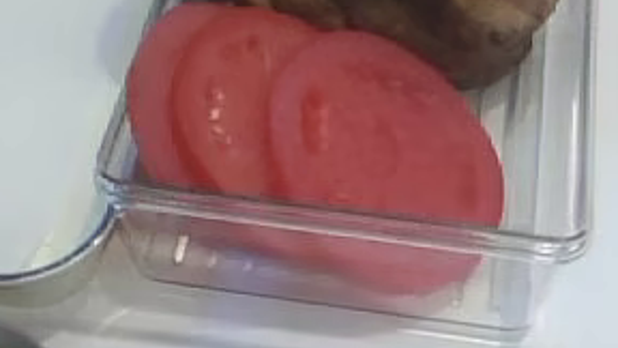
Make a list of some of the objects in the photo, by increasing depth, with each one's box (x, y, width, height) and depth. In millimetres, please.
red tomato slice: [127, 2, 96, 185]; 296 mm
red tomato slice: [174, 9, 144, 189]; 298 mm
red tomato slice: [268, 32, 236, 262]; 310 mm

